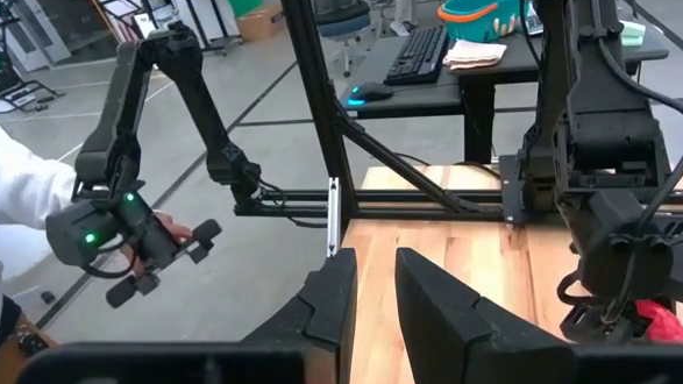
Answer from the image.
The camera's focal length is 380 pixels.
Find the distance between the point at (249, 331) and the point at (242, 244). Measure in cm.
approximately 61.4 cm
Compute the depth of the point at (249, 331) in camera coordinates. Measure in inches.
approximately 66.7 in
